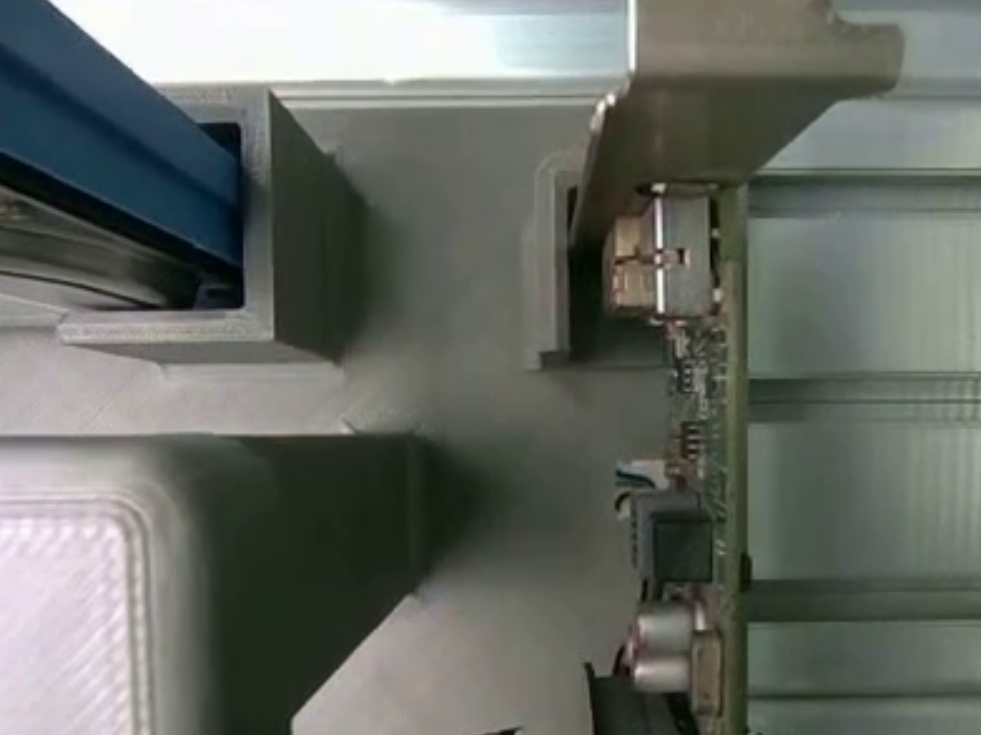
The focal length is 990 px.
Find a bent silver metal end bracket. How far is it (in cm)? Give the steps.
Location: (743, 53)
Edges: (630, 63), (898, 75)
Apparent span = sqrt((898 - 630)^2 + (75 - 63)^2) = 268 px
Physical span ≈ 1.9 cm
Distance from the camera = focal length * physical span / apparent span = 990 * 1.9 / 268 = 7.0 cm
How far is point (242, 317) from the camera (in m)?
0.147
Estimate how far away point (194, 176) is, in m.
0.132
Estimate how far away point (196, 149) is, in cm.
13.2
